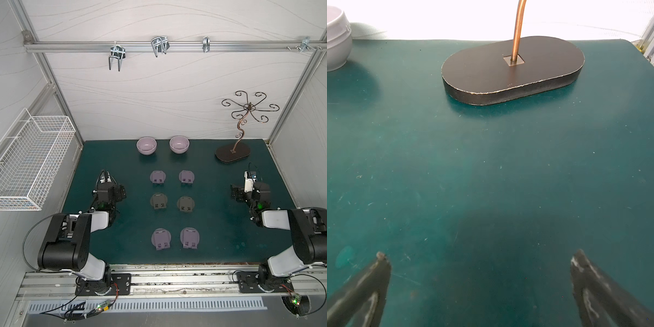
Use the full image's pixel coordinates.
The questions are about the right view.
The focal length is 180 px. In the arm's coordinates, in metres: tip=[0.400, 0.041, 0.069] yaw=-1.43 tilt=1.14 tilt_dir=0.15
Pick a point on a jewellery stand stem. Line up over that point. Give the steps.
Jewellery stand stem: pixel (516, 28)
Where the gripper would land: (486, 282)
Error right in the image: about 0.046 m
Error up in the image: about 0.261 m
Image right, in the arm's axes = (cos(yaw), sin(yaw)) = (cos(-1.43), sin(-1.43)) = (0.140, -0.990)
Image up, in the arm's axes = (-sin(yaw), cos(yaw)) = (0.990, 0.140)
Move = error right * image right + error up * image up = 0.046 * (0.140, -0.990) + 0.261 * (0.990, 0.140) = (0.265, -0.009) m
Goal = tip + move = (0.400, 0.041) + (0.265, -0.009) = (0.665, 0.032) m
Length of the move = sqrt(0.265^2 + (-0.009)^2) = 0.265 m
Lined up before moving (within 0.02 m)? 0.265 >= 0.02, so no
